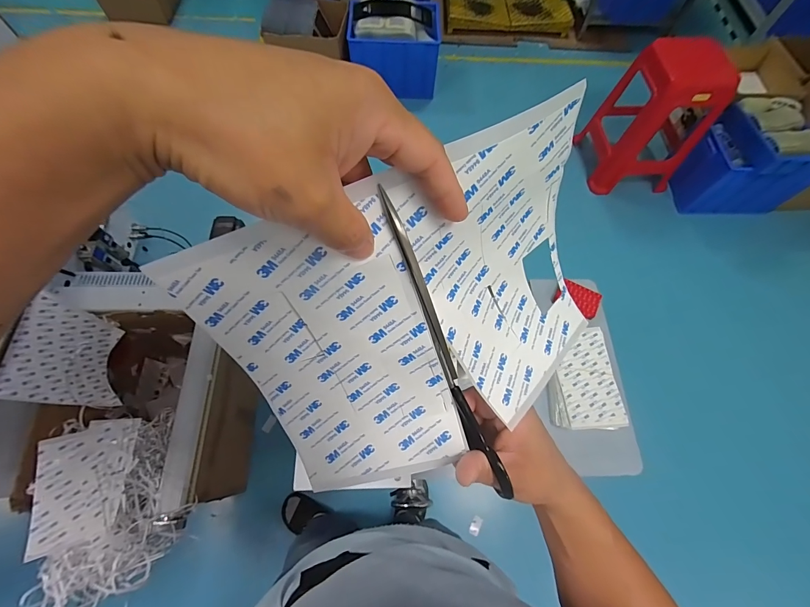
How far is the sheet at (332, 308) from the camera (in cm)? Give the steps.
Opposite edges: (141, 271), (584, 83)
Real size ≈ 33.2 cm
Size in the image = sqrt((584 - 141)^2 + (271 - 83)^2) = 481 px
Focal length ≈ 360 px
Depth = focal length * real size / size in the image = 360 * 33.2 / 481 = 24.8 cm
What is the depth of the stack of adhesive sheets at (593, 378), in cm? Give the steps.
Opposite edges: (588, 326), (588, 429)
Real size ≈ 24.7 cm
Size in the image = 429 - 326 = 103 px
Depth = focal length * real size / size in the image = 360 * 24.7 / 103 = 86.3 cm
